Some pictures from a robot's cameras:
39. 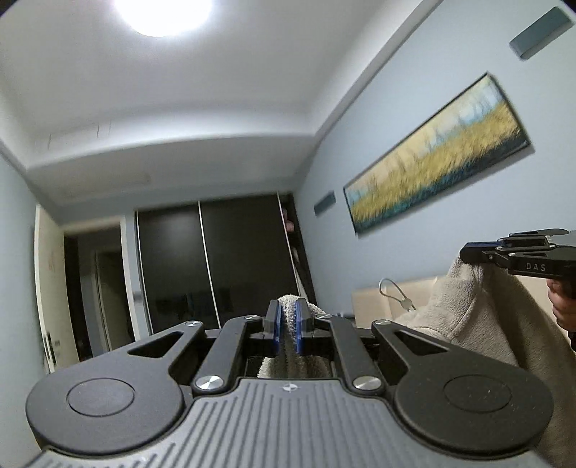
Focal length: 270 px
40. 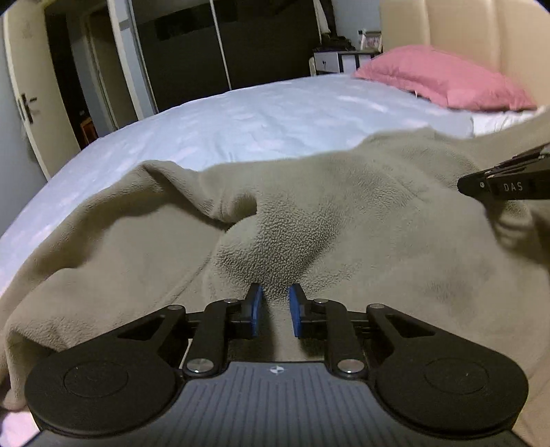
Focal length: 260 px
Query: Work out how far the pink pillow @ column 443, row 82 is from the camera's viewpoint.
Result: About 0.62 m
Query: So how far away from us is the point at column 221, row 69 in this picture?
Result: About 1.87 m
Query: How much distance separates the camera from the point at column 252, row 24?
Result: About 1.66 m
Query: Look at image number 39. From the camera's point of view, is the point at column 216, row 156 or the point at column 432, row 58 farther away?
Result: The point at column 216, row 156
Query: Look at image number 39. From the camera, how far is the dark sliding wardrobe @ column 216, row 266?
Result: About 2.63 m
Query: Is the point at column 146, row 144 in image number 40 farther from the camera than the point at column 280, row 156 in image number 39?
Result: Nope
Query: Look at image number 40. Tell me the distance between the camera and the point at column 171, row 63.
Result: About 1.74 m
